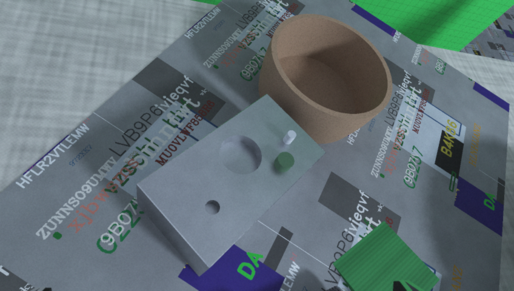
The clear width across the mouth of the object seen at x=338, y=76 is 97 millimetres.
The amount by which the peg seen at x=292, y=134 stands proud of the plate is 9 millimetres.
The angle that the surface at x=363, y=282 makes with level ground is 11 degrees.
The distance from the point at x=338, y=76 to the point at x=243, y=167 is 159 millimetres.
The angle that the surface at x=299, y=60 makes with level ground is 0 degrees.
